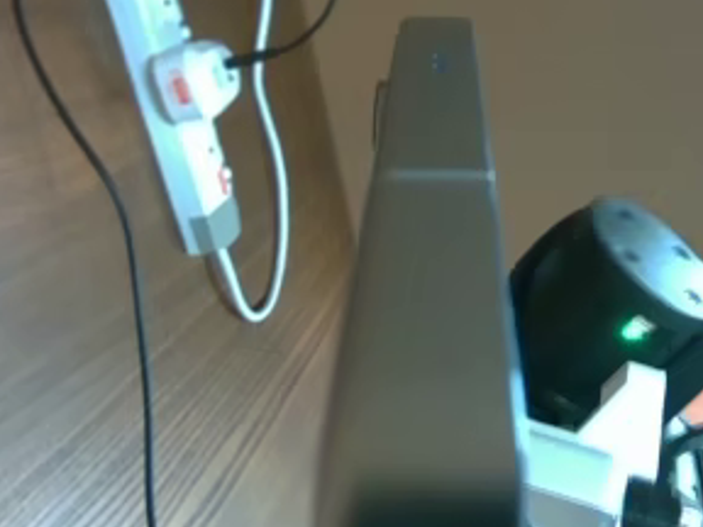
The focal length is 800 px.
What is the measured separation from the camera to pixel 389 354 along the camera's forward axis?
67 mm

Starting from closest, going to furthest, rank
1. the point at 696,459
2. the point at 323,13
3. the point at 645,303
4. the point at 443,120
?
1. the point at 443,120
2. the point at 645,303
3. the point at 696,459
4. the point at 323,13

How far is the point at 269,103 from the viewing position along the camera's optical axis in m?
0.75

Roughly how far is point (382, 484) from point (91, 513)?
1.499ft

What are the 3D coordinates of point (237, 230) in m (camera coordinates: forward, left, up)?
(0.628, 0.086, 0.026)

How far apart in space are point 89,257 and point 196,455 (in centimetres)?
17.3

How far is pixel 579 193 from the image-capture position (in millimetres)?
854

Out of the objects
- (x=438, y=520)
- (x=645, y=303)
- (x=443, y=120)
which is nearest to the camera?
(x=438, y=520)

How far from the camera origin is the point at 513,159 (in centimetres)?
86.1

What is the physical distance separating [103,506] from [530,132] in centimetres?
57.2

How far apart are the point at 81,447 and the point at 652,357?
343 millimetres

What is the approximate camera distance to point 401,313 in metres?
0.07

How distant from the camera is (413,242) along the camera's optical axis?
80 millimetres

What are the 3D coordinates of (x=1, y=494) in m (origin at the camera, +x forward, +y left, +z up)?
(0.411, 0.170, -0.113)

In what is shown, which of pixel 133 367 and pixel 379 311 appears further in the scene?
pixel 133 367

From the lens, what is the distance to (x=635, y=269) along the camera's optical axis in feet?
0.77

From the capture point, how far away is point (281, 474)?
706 mm

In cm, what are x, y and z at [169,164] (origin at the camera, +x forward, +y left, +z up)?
(56.7, 12.5, 6.9)

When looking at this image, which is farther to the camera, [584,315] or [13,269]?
[13,269]

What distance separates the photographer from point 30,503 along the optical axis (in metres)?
0.43

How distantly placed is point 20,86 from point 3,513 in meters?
0.22

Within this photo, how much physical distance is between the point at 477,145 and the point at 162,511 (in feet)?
1.61

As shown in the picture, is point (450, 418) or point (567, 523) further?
point (567, 523)
